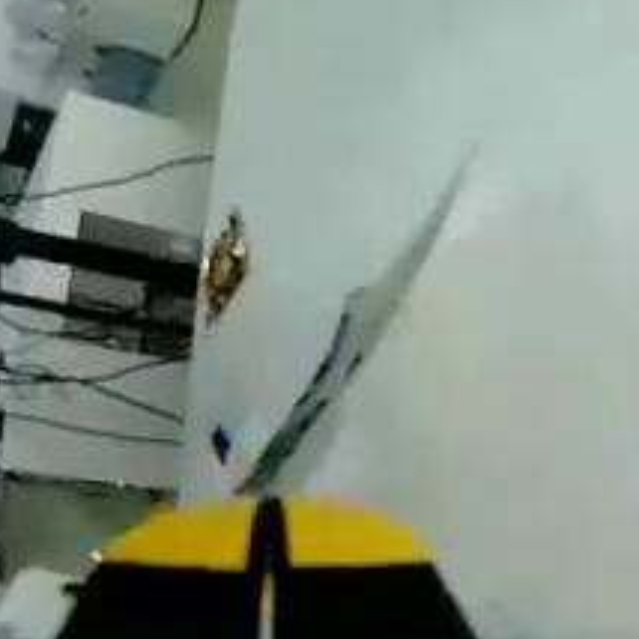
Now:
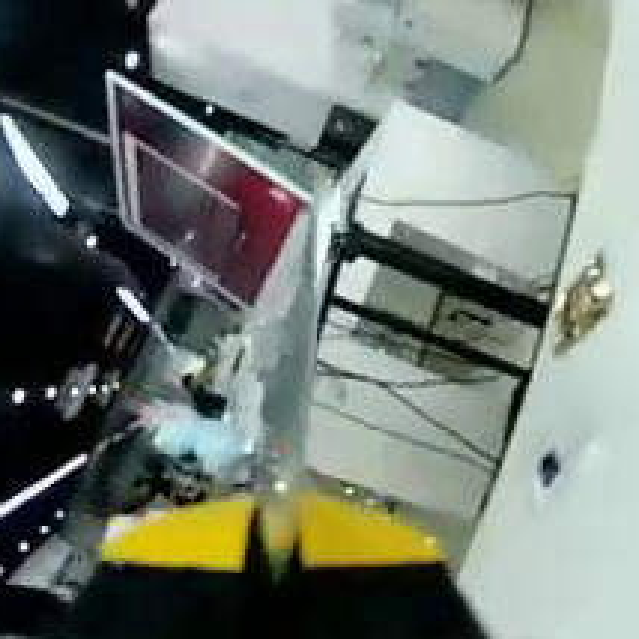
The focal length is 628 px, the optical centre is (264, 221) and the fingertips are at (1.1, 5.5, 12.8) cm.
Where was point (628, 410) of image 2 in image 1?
[284, 362]
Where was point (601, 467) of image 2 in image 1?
[266, 428]
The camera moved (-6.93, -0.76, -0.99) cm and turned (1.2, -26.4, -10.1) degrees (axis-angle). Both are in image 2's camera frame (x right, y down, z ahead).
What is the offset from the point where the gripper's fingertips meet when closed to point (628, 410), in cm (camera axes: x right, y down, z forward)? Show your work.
Same point in image 1: (284, 362)
Lens distortion: too large to triangulate
Estimated depth ≈ 30.3 cm
Right of the camera ≈ 20.8 cm
Down from the camera ≈ 10.8 cm
Offset = (right, down, depth) - fingertips = (20.8, 10.8, 30.3) - (1.1, 5.5, 12.8) = (19.7, 5.3, 17.5) cm
Between the fingers? no
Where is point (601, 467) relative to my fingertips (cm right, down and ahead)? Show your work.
Same point in image 1: (266, 428)
Lens distortion: too large to triangulate
Estimated depth ≈ 30.2 cm
Right of the camera ≈ 19.3 cm
Down from the camera ≈ 14.1 cm
Offset = (right, down, depth) - fingertips = (19.3, 14.1, 30.2) - (1.1, 5.5, 12.8) = (18.2, 8.6, 17.4) cm
Between the fingers? no
